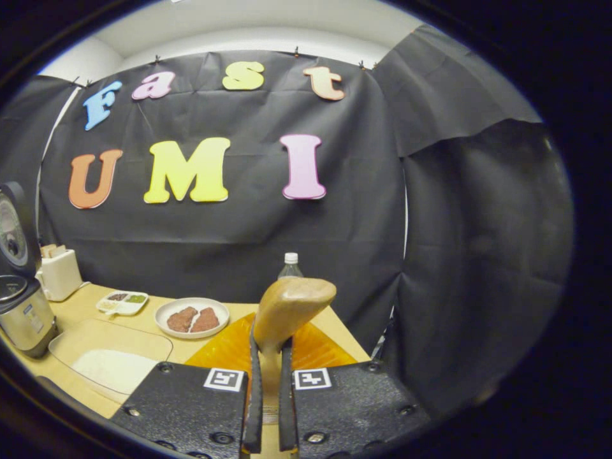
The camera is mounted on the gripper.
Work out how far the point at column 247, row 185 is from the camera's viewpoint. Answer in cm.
Roughly 72.3 cm from the viewpoint.

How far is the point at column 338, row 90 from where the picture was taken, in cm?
Roughly 77.7 cm from the viewpoint.

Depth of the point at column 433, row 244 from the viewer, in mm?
Maybe 677 mm.

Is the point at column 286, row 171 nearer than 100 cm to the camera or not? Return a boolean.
true

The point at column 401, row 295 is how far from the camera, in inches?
Roughly 32.4 in from the viewpoint.

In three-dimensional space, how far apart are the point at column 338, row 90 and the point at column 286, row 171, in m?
roughly 0.591 m

